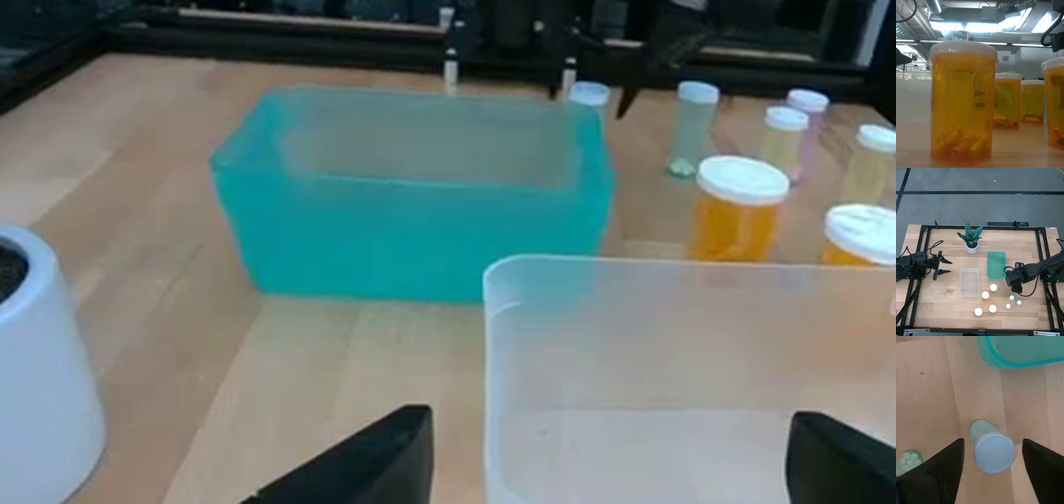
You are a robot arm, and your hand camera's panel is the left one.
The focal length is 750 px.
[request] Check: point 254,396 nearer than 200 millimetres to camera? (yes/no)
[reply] no
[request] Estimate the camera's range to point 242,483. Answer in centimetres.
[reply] 28.5 centimetres
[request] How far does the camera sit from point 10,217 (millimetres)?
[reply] 467 millimetres
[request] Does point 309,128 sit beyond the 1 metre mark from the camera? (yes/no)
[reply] no
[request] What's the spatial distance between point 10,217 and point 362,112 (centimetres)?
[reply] 21.1 centimetres
